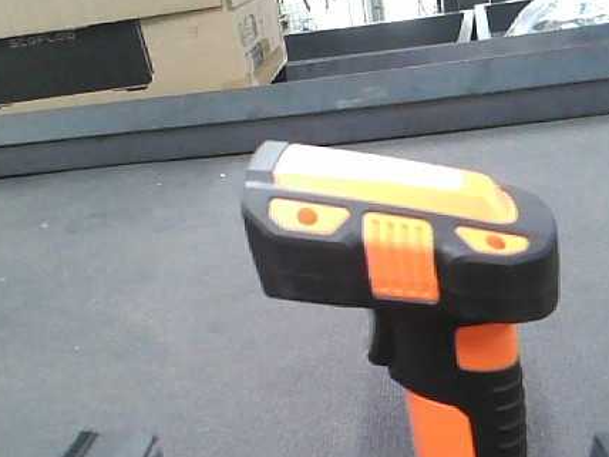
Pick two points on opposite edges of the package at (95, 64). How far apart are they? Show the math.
Actual span ≈ 8.8 cm
Edge pixels: (89, 26), (102, 101)
Apparent span = √((102 − 89)² + (101 − 26)²) = 76 px
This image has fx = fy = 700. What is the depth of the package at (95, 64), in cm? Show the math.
Distance = focal length × actual span ÷ apparent span = 700 × 8.8 ÷ 76 = 81.1 cm
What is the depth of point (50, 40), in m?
0.848
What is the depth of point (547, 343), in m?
0.437
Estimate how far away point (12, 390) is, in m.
0.481
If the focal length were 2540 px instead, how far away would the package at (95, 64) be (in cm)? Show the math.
Distance = focal length × actual span ÷ apparent span = 2540 × 8.8 ÷ 76 = 294.1 cm
